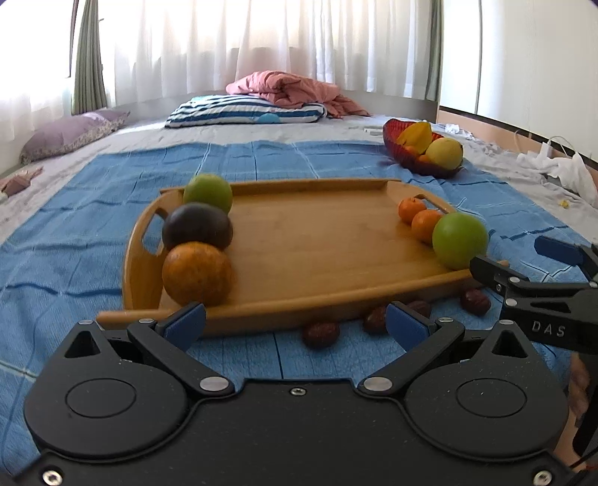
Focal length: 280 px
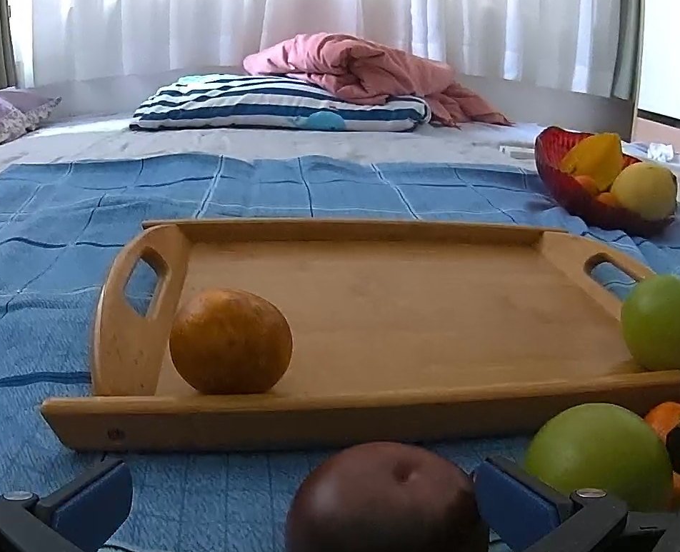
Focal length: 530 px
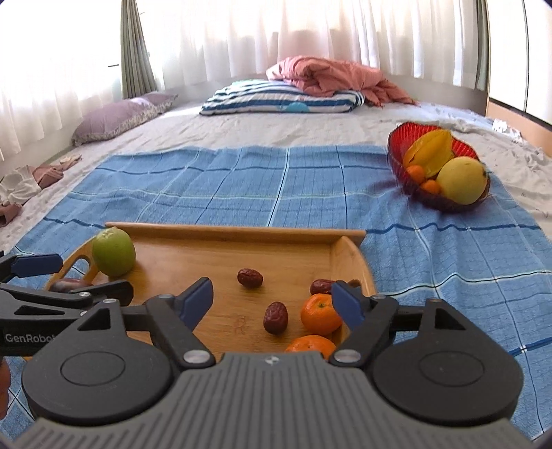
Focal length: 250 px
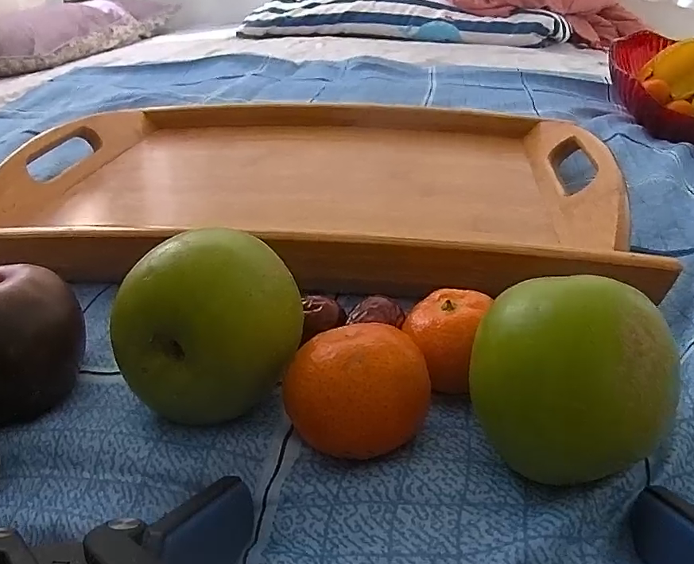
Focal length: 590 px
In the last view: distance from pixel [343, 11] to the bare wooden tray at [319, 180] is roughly 98.3 centimeters
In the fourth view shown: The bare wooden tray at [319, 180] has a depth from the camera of 34.9 centimeters.
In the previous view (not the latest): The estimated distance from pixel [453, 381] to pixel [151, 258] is 32.8 centimeters.
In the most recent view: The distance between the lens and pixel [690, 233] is 29.1 centimeters.
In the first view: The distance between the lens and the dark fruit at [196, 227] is 21.7 centimeters.
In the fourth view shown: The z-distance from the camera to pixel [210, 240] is 17.4 centimeters.
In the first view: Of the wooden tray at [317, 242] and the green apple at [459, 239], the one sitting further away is the wooden tray.
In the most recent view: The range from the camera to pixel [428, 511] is 14.1 centimeters.
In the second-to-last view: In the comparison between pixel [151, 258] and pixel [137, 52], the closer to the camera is pixel [151, 258].
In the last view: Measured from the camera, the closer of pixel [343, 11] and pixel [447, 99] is pixel [447, 99].
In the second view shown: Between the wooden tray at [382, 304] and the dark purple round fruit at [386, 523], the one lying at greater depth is the wooden tray.
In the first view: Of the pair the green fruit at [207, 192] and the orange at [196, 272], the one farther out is the green fruit.
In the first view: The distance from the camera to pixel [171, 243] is 21.4 centimeters.
